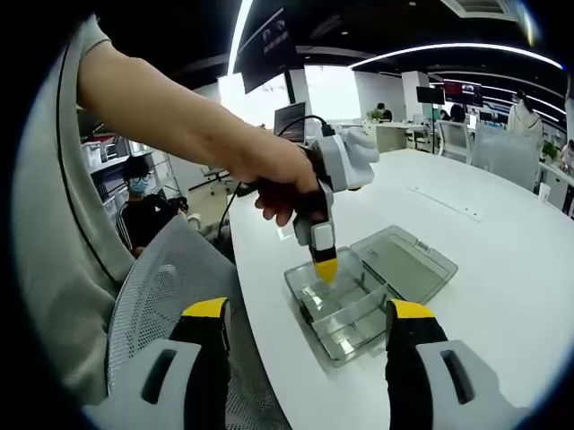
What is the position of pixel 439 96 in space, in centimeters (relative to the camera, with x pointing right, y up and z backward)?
(256.0, 228.1, -227.3)

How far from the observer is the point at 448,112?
114.65 inches

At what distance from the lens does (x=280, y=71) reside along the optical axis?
27.10 inches

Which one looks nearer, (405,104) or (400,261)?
(400,261)

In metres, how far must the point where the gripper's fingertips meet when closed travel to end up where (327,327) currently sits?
0.12

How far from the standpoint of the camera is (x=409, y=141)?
11.662ft

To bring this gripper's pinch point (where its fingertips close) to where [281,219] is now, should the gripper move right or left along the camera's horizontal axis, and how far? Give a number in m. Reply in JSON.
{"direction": "left", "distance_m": 0.036}

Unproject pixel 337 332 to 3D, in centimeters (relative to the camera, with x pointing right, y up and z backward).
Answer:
(4.9, -15.8, -22.3)

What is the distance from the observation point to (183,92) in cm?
13.1

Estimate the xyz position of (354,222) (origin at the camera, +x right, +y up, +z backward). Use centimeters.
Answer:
(13.0, -1.1, -45.7)

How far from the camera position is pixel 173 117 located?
5.19 inches

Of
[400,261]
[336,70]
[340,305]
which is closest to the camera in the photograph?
[340,305]

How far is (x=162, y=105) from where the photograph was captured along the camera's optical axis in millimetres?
120

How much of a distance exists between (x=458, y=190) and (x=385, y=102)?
5.68m

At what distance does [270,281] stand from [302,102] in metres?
0.85

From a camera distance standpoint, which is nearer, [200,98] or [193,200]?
[200,98]

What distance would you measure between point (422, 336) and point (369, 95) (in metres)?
5.95

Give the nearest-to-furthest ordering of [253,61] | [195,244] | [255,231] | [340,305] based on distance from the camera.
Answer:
[340,305], [195,244], [255,231], [253,61]

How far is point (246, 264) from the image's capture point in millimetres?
384

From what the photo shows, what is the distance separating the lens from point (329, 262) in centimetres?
22.6

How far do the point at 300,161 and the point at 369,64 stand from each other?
5.81m

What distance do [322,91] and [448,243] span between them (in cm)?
496.8

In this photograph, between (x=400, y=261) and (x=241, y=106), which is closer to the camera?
(x=400, y=261)

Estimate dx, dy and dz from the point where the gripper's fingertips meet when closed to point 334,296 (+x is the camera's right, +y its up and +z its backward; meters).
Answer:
(0.041, -0.070, -0.152)

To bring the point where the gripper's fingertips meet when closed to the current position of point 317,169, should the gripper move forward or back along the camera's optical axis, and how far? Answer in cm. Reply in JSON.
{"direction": "forward", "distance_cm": 8.3}

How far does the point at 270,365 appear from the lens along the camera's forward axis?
191 mm

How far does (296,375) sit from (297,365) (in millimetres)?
16
